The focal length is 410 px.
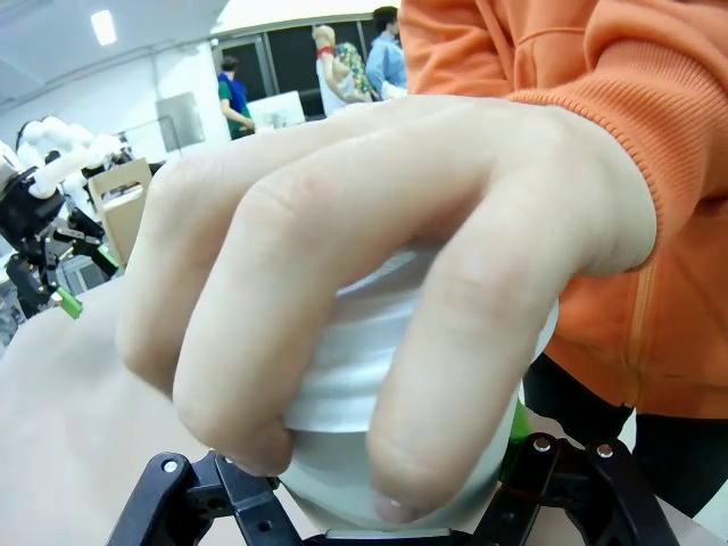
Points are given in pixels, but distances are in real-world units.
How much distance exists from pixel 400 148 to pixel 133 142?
6431mm

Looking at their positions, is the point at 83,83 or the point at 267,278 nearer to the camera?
the point at 267,278

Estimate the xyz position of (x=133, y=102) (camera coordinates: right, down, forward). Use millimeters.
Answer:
(-3365, -2595, 5008)

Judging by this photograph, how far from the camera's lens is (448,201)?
7.6 cm

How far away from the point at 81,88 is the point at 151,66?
1.122m

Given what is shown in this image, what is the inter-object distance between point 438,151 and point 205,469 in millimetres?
99

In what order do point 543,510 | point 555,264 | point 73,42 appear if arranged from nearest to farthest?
point 555,264
point 543,510
point 73,42

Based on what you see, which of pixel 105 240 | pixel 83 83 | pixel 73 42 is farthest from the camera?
pixel 83 83

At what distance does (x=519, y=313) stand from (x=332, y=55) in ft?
10.550

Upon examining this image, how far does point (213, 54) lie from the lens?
533.7 centimetres

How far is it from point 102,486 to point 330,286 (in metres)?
0.343

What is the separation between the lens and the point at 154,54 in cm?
492.0

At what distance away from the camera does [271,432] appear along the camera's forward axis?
77 mm

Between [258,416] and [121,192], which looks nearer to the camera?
[258,416]

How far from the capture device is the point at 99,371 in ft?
1.468

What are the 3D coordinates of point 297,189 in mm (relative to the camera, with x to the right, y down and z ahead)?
(-11, -15, 67)

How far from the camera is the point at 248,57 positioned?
556.6cm

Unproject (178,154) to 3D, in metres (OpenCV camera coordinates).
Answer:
(-2.771, -1.885, 5.555)

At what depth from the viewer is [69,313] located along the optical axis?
38.2 centimetres

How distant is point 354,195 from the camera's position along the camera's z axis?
0.068 meters

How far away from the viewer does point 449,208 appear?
7.7 centimetres

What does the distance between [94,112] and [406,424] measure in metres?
6.570
